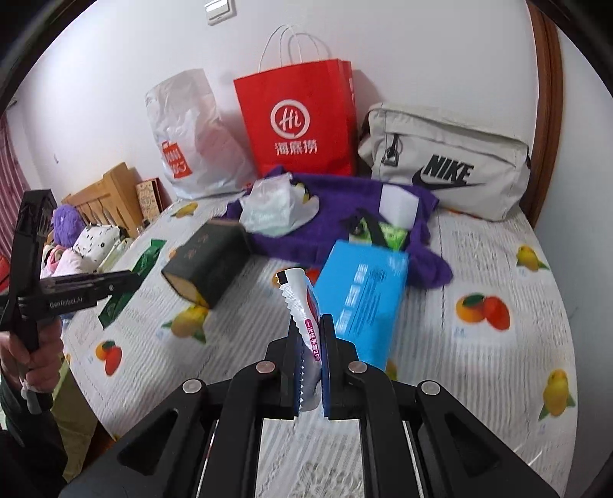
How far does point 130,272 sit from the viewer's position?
0.199 meters

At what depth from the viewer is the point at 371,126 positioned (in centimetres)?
39.3

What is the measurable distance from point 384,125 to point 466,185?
18.6 centimetres

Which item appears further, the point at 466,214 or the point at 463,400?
the point at 466,214

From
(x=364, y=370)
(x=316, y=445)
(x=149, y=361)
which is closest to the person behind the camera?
(x=364, y=370)

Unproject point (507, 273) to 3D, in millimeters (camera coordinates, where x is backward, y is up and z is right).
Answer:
(-263, -20, 295)

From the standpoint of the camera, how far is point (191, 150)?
1.393 feet

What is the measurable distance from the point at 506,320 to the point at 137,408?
478 millimetres

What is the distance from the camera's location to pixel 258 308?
29.2 centimetres

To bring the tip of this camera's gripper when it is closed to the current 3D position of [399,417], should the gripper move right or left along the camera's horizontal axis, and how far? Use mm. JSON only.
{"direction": "right", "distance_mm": 23}

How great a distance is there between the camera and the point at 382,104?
1.169 ft

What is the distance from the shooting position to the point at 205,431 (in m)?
0.054

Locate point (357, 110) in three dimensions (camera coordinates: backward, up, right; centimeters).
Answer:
(-46.1, 35.0, 10.6)

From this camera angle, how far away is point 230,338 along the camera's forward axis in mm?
263

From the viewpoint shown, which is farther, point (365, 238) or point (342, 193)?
point (342, 193)

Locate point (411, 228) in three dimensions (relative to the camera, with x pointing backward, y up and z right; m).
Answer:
(-0.324, 0.047, 0.148)

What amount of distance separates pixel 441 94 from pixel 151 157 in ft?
3.230

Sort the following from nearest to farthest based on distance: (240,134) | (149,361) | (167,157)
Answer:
(149,361) → (167,157) → (240,134)

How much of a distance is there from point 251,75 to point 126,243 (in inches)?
41.44

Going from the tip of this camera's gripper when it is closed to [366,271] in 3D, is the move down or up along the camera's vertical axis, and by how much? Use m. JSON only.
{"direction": "up", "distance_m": 0.026}

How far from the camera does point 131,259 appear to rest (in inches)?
16.44

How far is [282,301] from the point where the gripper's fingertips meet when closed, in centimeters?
17.1

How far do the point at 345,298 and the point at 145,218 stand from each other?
1.048 m

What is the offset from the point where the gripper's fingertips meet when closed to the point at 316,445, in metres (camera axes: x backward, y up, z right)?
(-0.037, -0.131, 0.003)

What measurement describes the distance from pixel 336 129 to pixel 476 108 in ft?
1.148

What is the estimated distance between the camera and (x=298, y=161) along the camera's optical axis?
1.579 ft

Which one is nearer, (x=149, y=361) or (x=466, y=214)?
(x=149, y=361)
